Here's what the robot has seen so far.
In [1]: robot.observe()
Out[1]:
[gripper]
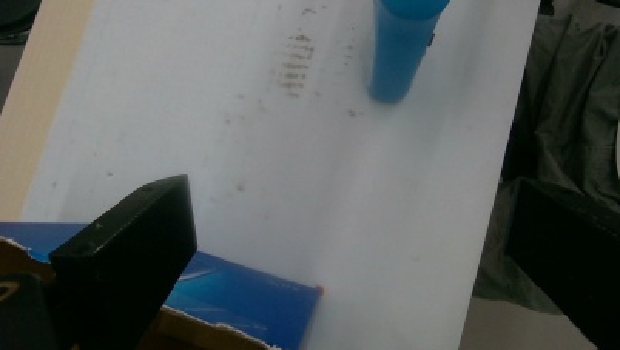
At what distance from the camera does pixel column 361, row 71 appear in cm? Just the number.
36.5
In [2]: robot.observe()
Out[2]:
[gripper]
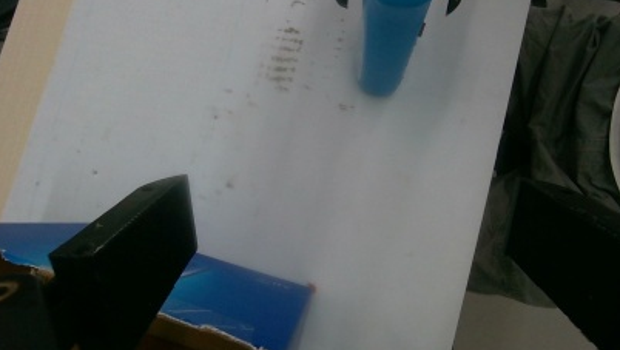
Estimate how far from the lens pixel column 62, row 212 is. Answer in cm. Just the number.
37.1
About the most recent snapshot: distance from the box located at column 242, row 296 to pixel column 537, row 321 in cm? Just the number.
99.8
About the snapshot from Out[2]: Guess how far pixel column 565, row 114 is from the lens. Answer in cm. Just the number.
44.5
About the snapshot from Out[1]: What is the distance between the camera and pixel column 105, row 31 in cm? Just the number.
40.6
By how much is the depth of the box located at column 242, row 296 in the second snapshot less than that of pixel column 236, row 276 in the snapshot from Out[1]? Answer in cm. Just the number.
4.9
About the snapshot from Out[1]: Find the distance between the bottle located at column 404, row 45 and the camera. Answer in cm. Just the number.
24.1
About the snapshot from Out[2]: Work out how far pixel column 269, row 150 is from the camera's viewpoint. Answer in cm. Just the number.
35.5
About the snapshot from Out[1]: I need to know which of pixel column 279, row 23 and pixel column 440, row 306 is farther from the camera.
pixel column 279, row 23
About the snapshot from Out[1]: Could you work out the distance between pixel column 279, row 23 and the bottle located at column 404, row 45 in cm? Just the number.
19.1
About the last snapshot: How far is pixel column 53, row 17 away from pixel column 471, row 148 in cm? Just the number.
50.0
